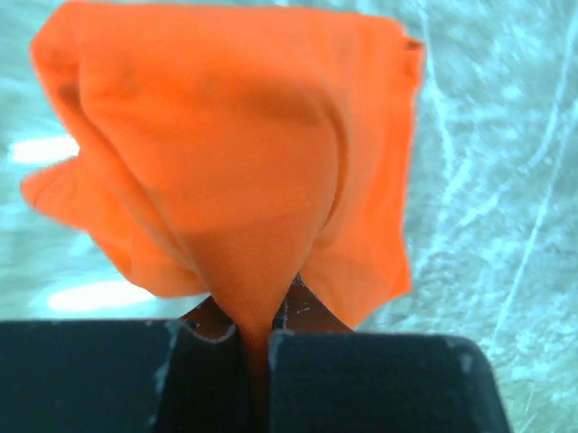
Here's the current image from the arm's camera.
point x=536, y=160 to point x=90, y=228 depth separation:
100mm
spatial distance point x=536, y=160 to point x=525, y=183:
23mm
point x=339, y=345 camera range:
33mm
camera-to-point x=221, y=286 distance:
106mm
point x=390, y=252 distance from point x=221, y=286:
193mm
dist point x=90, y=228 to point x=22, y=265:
57mm
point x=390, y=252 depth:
272mm
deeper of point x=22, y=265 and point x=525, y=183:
Point x=525, y=183
